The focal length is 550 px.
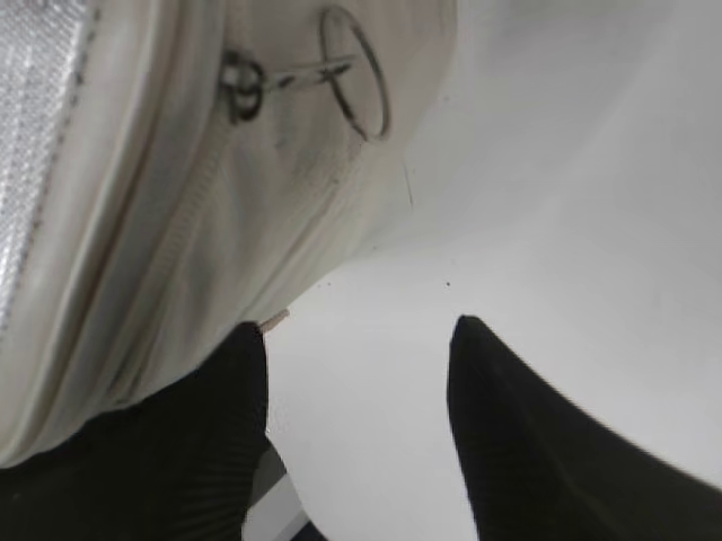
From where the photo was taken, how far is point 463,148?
19.5 cm

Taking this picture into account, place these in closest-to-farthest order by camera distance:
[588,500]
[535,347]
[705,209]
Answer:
1. [588,500]
2. [705,209]
3. [535,347]

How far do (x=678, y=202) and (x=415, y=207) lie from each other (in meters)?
0.085

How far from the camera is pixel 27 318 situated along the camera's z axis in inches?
3.64

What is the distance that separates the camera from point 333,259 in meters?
0.230

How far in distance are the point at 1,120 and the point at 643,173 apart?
6.56 inches

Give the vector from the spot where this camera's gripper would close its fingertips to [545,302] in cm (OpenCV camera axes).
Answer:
(6.5, -0.7, 7.5)

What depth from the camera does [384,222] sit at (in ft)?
0.708

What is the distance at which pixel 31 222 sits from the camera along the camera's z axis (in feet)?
0.270

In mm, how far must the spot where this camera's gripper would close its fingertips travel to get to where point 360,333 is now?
114

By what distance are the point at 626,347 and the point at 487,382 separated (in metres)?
0.119

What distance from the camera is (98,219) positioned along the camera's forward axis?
9.3 centimetres

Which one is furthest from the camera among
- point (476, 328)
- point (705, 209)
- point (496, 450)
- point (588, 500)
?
point (705, 209)

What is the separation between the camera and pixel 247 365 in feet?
0.335

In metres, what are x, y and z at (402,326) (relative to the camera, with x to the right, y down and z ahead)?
(0.016, 0.031, 0.225)

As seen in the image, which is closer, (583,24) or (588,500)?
(588,500)

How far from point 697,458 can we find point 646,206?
8.8cm

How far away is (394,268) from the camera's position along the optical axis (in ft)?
0.720

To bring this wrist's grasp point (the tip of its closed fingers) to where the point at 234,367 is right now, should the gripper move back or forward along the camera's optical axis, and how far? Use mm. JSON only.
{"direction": "back", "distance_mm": 25}

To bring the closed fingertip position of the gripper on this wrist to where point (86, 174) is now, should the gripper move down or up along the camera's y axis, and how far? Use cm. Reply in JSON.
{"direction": "up", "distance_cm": 3.7}

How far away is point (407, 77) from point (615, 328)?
11.2 centimetres

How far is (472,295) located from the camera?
208 millimetres

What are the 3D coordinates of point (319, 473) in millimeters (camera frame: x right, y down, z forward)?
(-21, 107, 266)

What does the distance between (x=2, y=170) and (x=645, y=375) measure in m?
0.190

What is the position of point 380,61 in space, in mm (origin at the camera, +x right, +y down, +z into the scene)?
(6, -63, 186)

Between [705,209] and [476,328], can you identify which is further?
[705,209]
